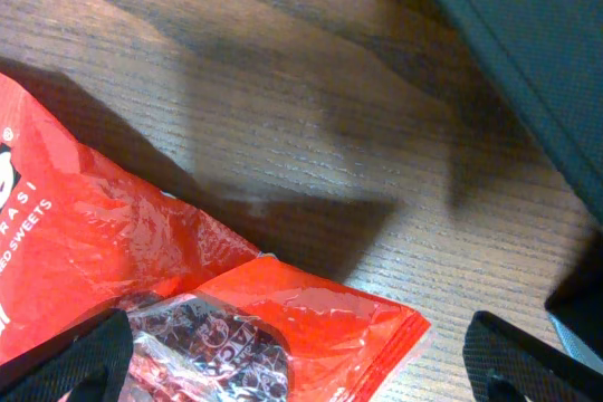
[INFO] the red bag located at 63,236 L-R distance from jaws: Left by 6.4 cm
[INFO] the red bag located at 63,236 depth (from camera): 10.0 cm
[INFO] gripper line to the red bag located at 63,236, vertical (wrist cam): Up by 1.9 cm
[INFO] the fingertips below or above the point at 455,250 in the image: Below
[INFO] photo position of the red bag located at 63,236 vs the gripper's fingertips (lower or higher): Higher
